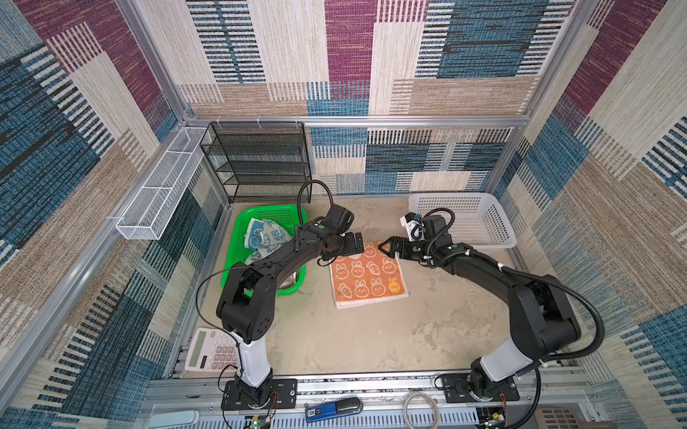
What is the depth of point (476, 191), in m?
1.27
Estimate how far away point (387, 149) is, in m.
1.09
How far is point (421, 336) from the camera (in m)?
0.85
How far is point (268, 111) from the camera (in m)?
0.94
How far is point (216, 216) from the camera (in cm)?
119.1
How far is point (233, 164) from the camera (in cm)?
110.9
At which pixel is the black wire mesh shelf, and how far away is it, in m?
(252, 162), 1.114 m
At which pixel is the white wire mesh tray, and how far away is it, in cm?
(149, 216), 71.6 cm
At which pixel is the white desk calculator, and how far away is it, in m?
(210, 350), 0.806 m
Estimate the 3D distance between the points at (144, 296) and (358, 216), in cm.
77.3
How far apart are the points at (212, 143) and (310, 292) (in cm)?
61.9
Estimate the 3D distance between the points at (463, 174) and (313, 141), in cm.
66.2
